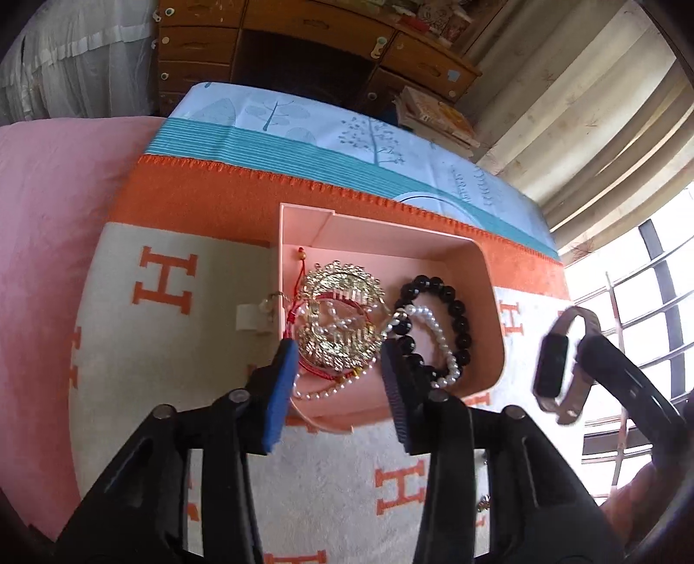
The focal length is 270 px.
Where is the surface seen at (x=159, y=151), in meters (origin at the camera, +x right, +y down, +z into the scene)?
(-0.173, -0.116, 0.193)

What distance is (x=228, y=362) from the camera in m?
0.156

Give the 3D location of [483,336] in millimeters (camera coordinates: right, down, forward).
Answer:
(126, 57, 206)

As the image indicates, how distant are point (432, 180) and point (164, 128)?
0.321m

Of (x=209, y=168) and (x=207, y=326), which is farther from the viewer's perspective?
(x=209, y=168)

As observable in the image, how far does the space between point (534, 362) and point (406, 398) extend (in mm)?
300

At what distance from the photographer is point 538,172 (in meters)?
0.537

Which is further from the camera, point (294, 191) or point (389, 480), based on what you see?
point (294, 191)

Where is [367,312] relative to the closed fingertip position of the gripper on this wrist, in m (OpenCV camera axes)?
(0.019, -0.006, 0.058)

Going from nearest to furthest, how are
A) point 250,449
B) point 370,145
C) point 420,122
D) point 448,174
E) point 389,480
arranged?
point 250,449 → point 389,480 → point 370,145 → point 448,174 → point 420,122

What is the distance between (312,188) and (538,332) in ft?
1.104

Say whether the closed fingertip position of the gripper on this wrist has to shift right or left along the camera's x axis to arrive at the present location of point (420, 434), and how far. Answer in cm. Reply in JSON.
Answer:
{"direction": "right", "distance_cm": 2.5}

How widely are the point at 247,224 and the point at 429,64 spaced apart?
927 millimetres

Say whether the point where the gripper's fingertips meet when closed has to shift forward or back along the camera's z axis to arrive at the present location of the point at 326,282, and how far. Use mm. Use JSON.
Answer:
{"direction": "forward", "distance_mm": 51}

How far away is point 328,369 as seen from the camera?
16.3 cm

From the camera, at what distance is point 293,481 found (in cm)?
13.6

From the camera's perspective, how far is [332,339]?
0.173 metres

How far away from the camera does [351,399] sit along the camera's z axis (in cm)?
17.3

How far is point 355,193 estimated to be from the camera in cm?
24.9

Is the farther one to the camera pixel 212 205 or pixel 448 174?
pixel 448 174

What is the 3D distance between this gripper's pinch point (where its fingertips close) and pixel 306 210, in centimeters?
8.4

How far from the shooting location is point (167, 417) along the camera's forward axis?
0.060 m

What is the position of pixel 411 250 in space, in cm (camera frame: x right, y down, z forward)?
(6.1, -1.9, 22.4)

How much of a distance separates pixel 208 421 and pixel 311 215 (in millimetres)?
135

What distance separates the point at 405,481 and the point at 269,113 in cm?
38.7

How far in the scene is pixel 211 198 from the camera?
0.637 ft

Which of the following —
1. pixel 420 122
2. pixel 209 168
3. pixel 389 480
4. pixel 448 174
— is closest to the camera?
pixel 389 480
